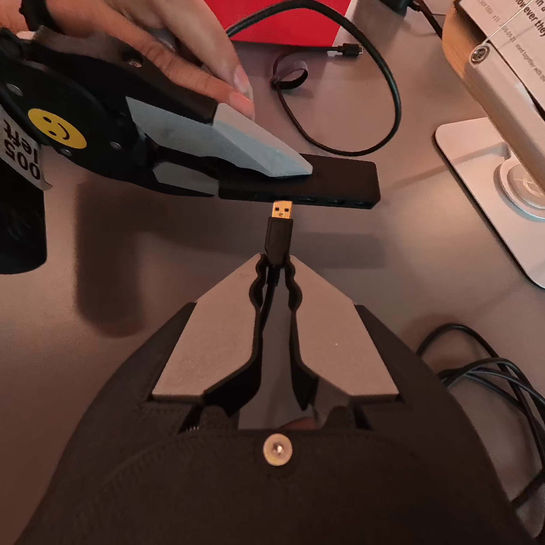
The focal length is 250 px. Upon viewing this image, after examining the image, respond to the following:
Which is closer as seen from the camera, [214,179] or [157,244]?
[214,179]

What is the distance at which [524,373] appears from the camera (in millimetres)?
214

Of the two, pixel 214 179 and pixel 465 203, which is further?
pixel 465 203

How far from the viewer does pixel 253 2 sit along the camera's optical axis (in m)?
0.26

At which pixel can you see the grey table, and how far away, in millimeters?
(142, 256), 188 millimeters

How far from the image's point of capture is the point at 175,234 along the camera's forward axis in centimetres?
20.0

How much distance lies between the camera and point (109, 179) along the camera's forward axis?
205 millimetres

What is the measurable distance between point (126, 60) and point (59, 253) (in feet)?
0.44

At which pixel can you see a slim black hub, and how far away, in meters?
(342, 180), 0.164 meters

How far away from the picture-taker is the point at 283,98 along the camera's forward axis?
0.27 metres

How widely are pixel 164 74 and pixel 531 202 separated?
0.38m

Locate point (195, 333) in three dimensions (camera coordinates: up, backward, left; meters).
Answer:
(-0.020, -0.082, 0.026)

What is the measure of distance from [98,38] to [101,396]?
0.14 m

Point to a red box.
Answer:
(286, 16)

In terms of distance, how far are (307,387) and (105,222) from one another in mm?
198

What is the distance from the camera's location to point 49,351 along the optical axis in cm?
15.6

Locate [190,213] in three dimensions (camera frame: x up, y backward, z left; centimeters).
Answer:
(4.9, -20.9, 6.9)

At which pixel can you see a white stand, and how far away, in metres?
(479, 190), 0.282 metres

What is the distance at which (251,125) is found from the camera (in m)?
0.14

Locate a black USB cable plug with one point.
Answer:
(278,237)

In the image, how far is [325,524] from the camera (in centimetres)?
3.9

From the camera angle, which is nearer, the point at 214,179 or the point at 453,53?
the point at 214,179
